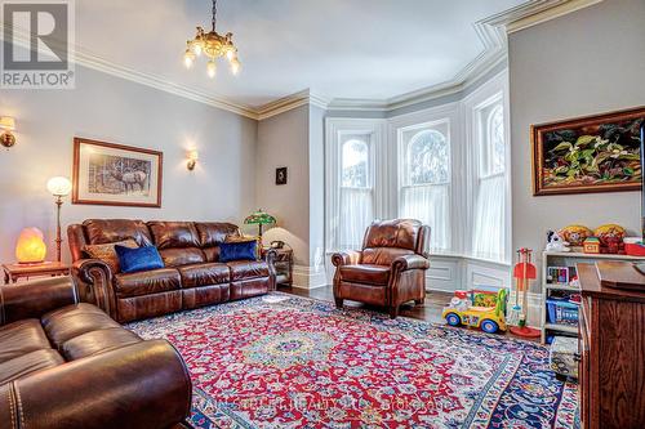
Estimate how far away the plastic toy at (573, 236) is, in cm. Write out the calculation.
Opposite edges: (559, 234), (593, 234)
Actual span ≈ 28.3 cm
Span in pixels = 593 - 559 = 34 px
Focal length ≈ 320 px
Depth = focal length · actual span / span in pixels = 320 · 28.3 / 34 = 266.4 cm
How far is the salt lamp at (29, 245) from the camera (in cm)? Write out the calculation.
Opposite edges: (31, 227), (31, 263)
Actual span ≈ 35.4 cm
Span in pixels = 263 - 227 = 36 px
Depth = focal length · actual span / span in pixels = 320 · 35.4 / 36 = 314.7 cm
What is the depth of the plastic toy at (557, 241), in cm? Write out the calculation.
Opposite edges: (545, 248), (570, 248)
Actual span ≈ 20.3 cm
Span in pixels = 570 - 545 = 25 px
Depth = focal length · actual span / span in pixels = 320 · 20.3 / 25 = 259.8 cm
